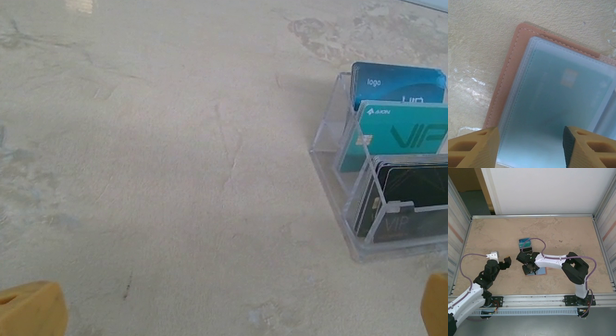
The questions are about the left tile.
[request] Judging from the image, how far is point x=96, y=8 from the teal card near x=407, y=131? Roughly is fine. Don't use digits.
[reply] Eleven inches.
[request] Guess how far the teal card near x=407, y=131 is from the lens. Roughly is fine. Don't use digits.
[reply] Ten inches.
[request] Point x=120, y=39 vs point x=5, y=312: how much deeper into the scene is the first? Roughly is fine. Don't use digits.
[reply] Nine inches.
[request] How far from the camera would you say the blue card near x=398, y=85 is? Roughly is fine. Don't use digits.
[reply] Ten inches.
[request] Using depth, how far is the blue card near x=398, y=85 from point x=120, y=39? Roughly is fine. Don't use digits.
[reply] Nine inches.
[request] So how far away from us is point x=97, y=171 in this picture? Roughly is fine. Don't use digits.
[reply] Nine inches.
